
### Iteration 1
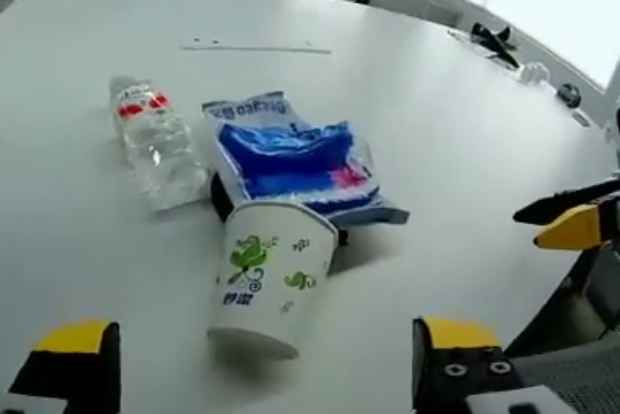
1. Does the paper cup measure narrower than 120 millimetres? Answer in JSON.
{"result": true}
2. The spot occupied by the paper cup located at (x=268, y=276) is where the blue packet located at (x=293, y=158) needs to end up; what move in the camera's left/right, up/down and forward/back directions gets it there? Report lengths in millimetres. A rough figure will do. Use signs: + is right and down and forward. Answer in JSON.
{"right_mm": -20, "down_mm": 66, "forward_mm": -93}

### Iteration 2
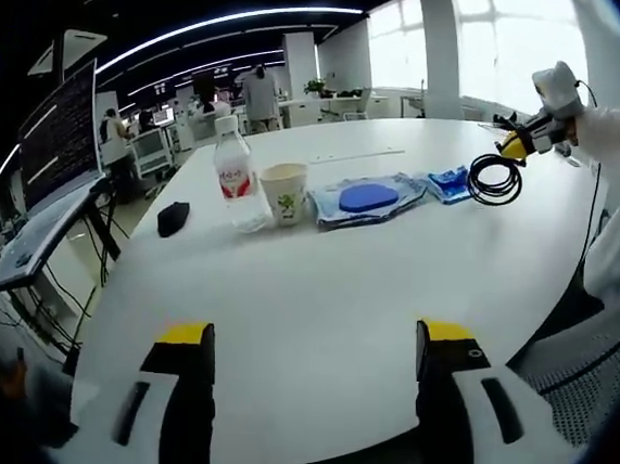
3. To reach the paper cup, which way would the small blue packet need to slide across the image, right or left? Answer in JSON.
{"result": "left"}
